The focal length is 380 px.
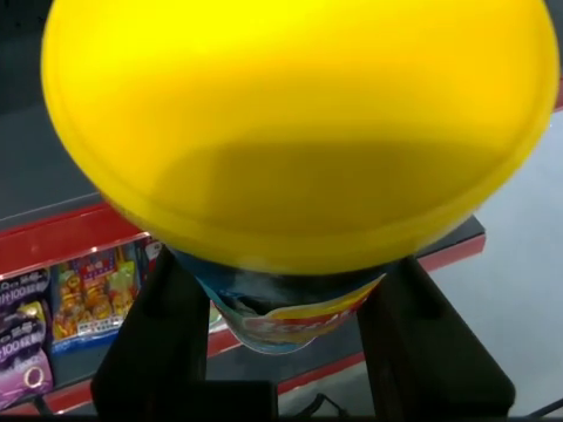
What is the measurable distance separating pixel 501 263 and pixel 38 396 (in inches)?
55.98

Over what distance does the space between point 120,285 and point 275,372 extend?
52.8cm

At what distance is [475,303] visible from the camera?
1.293 meters

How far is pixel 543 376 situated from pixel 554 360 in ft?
0.239

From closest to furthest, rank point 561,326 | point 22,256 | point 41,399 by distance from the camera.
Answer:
point 22,256, point 41,399, point 561,326

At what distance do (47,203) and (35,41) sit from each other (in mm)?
264

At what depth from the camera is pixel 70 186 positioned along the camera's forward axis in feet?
0.994

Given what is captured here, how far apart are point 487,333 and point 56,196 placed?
131.8 centimetres

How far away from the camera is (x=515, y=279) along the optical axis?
1366mm

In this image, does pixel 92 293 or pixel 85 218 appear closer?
pixel 85 218

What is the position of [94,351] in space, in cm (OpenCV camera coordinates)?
(-31.9, 24.0, 61.9)

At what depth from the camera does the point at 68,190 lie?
30.0cm

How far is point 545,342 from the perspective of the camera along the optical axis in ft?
4.152

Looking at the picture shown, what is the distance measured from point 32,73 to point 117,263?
381 millimetres

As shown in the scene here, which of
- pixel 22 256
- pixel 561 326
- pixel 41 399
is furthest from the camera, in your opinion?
pixel 561 326

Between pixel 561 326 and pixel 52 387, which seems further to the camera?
pixel 561 326

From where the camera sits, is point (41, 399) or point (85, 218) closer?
point (85, 218)

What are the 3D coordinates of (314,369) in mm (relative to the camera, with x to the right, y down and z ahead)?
(88, 430, 1029)

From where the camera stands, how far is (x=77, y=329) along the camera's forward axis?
0.609 m

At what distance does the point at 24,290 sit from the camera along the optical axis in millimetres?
662

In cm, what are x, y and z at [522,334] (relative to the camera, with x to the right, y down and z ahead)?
(76.2, 39.4, 126.5)

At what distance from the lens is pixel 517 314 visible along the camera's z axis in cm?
129.9

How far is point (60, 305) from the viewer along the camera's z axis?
63.0 cm
